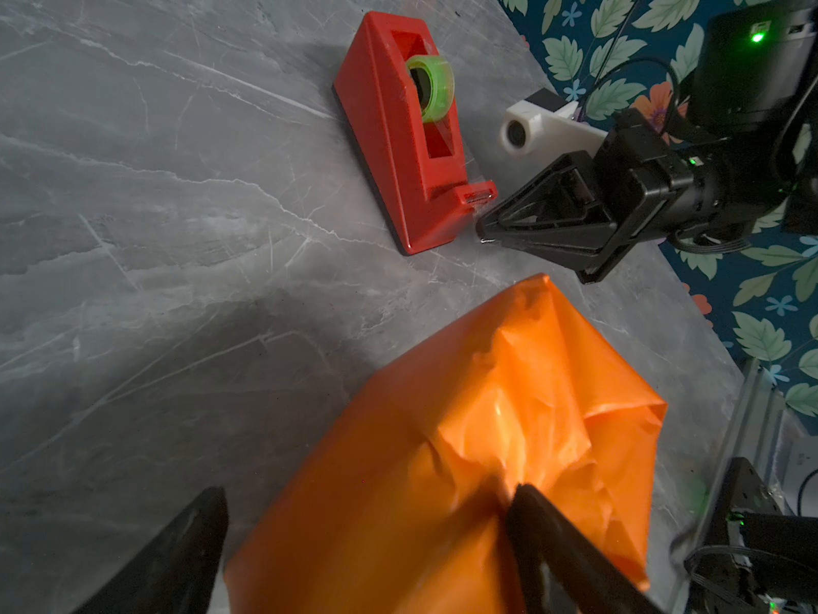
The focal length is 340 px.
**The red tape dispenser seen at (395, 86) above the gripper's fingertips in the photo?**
Yes.

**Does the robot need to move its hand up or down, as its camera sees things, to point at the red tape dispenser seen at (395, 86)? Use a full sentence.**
For the jaws to point directly at the red tape dispenser, the camera frame direction is up.

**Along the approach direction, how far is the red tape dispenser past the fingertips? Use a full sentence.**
Moving straight along its axis, the tool tip reaches the level of the red tape dispenser after 213 mm.

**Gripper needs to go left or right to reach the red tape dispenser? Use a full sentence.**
From the hand's current position, the red tape dispenser is to the right.

